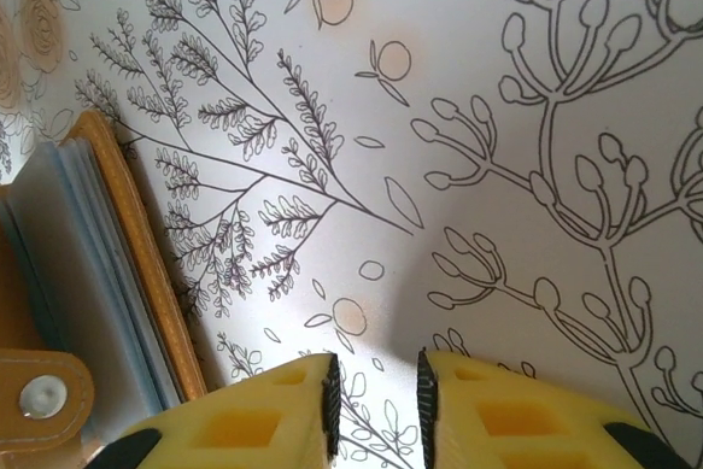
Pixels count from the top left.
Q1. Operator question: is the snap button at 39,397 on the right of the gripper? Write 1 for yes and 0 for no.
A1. 0

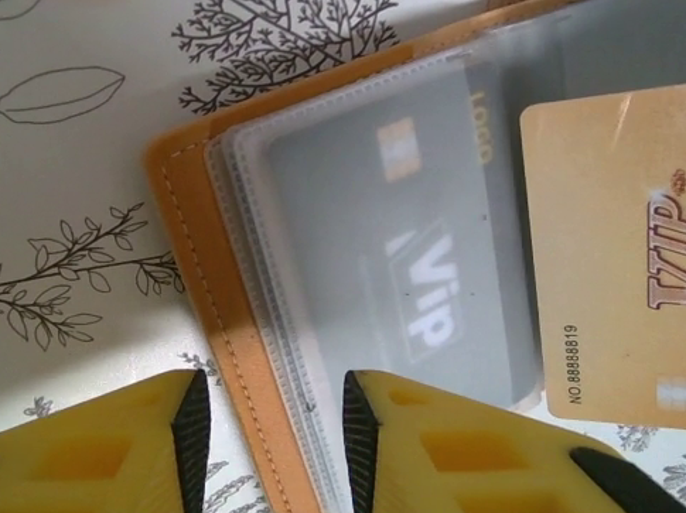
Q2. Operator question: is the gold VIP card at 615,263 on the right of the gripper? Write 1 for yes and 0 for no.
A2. 1

